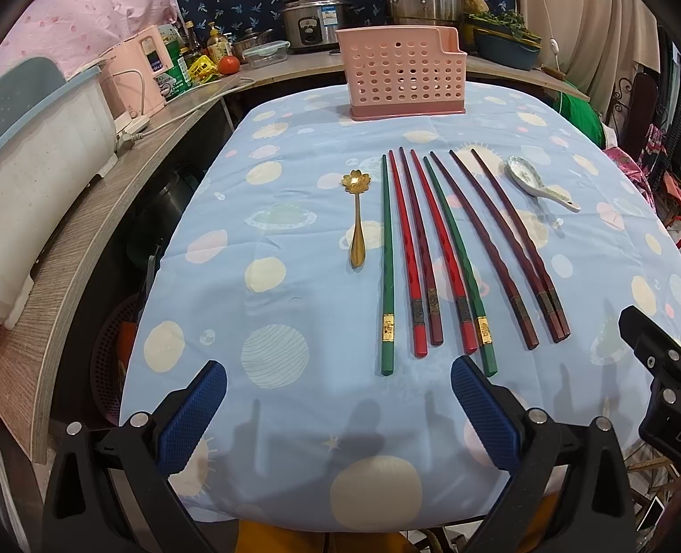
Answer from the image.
Where along the depth axis is the spot at <322, 126>, counting from the camera?
[A] 120.4 centimeters
[B] 66.4 centimeters
[C] 36.6 centimeters
[D] 20.2 centimeters
Answer:
C
Let me know whether the white ceramic spoon at <536, 183> is farther from the camera than 9.5 centimeters.
[A] Yes
[B] No
Answer:
A
What distance separates the gold flower-headed spoon at <357, 217> from the camera?
[A] 75.2 centimeters
[B] 13.5 centimeters
[C] 23.9 centimeters
[D] 42.4 centimeters
Answer:
C
Can you see whether the spot at <364, 325> or the pink perforated utensil basket at <404, 74> is farther from the camera?
[A] the spot at <364, 325>
[B] the pink perforated utensil basket at <404, 74>
Answer:
B
